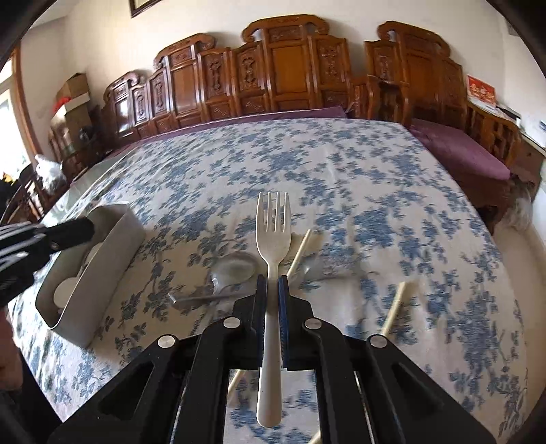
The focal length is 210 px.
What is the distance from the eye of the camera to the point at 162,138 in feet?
3.784

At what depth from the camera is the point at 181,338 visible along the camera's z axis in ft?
0.531

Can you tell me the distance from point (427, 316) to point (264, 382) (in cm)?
15.8

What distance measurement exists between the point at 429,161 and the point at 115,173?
33.87 inches

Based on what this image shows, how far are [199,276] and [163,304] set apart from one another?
1.99 inches

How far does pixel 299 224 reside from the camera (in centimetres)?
24.5

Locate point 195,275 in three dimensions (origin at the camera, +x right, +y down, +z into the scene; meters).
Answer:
(-0.082, 0.048, 0.212)

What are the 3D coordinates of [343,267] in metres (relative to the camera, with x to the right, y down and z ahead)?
(0.069, 0.036, 0.194)

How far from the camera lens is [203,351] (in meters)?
0.061

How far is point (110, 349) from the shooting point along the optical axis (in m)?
0.149

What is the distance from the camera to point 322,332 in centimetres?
7.3

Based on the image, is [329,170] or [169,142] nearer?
[329,170]

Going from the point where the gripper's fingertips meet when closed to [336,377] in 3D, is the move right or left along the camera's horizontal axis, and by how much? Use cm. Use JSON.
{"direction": "right", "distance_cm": 1.9}

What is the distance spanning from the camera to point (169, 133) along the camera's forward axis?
1218 mm

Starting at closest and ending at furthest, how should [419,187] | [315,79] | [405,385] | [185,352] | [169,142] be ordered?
[405,385], [185,352], [419,187], [169,142], [315,79]

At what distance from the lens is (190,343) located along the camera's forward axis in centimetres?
7.1

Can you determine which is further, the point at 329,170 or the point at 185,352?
the point at 329,170

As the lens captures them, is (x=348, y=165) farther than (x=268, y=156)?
No

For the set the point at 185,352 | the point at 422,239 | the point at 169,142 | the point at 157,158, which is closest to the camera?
the point at 185,352

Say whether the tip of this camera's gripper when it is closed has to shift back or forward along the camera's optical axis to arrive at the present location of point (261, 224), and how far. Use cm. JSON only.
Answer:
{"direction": "forward", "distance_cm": 2.5}

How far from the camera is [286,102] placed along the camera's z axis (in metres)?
1.061

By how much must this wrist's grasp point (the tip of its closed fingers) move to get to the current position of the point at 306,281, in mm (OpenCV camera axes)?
(32, 11, 61)

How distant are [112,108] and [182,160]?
1.740 metres

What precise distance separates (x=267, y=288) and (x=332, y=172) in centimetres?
25.5

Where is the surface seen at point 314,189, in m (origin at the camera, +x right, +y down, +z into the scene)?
(0.061, -0.058, 0.290)

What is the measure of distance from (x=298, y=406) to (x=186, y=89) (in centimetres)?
158.9

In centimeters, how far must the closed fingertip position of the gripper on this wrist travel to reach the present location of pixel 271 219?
5.3
